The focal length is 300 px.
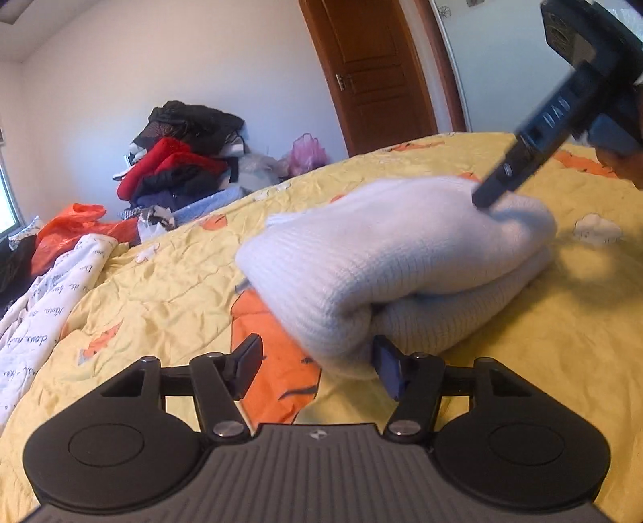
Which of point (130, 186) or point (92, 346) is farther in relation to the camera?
point (130, 186)

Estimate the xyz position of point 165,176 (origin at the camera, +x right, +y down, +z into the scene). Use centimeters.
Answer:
(-86.0, -51.4, 149.1)

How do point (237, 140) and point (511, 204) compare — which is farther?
point (237, 140)

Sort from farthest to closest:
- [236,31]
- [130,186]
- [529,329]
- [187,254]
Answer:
[236,31]
[130,186]
[187,254]
[529,329]

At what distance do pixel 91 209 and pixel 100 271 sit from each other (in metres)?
0.45

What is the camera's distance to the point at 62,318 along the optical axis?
363mm

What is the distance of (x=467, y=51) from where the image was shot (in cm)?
102.2

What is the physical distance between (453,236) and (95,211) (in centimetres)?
105.1

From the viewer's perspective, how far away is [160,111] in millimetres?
1671

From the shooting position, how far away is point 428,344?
0.484ft

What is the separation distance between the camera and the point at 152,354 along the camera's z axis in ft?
0.86

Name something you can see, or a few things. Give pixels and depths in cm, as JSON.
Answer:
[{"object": "white ribbed knit sweater", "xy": [394, 258], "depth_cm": 13.7}, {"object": "pink bag", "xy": [308, 151], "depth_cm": 207.2}, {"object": "yellow quilt", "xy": [161, 282], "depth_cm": 41.7}, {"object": "brown door", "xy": [374, 68], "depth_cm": 212.6}]

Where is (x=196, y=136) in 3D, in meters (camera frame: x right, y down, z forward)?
(-0.800, -0.867, 1.742)

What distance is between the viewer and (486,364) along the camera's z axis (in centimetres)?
8.6

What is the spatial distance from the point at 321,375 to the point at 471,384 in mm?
130

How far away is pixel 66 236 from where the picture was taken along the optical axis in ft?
2.39

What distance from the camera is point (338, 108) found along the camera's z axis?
7.335ft

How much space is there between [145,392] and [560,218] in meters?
0.40
